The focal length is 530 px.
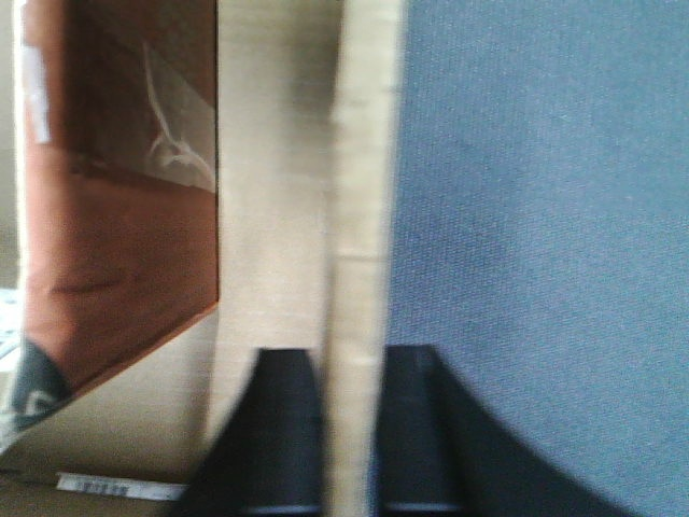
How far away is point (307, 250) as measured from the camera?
0.831 feet

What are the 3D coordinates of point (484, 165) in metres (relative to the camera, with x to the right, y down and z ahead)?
(0.070, -0.038, 0.266)

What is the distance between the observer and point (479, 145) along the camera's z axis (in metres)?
0.266

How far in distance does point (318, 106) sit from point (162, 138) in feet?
0.373

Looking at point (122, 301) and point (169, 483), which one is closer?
point (122, 301)

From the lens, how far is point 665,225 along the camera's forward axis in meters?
0.272

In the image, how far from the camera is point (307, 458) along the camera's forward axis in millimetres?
77

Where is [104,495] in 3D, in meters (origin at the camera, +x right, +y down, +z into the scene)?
(-0.106, 0.113, 0.238)

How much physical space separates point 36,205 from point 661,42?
0.935ft

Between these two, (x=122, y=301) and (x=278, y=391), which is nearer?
(x=278, y=391)

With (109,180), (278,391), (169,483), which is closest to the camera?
(278,391)

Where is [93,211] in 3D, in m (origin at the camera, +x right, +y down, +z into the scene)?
(-0.053, -0.006, 0.113)

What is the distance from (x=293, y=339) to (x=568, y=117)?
0.565 ft

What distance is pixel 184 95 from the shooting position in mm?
180

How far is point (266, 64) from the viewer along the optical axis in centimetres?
25.0

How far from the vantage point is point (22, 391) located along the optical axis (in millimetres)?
96

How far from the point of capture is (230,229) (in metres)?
0.250

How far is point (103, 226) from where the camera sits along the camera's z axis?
0.386ft

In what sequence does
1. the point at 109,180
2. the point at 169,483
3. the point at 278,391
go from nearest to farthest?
the point at 278,391 → the point at 109,180 → the point at 169,483

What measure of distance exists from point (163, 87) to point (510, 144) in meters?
0.173

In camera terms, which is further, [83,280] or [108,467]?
[108,467]

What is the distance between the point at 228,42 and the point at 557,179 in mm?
171

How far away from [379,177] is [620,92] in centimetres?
23.7
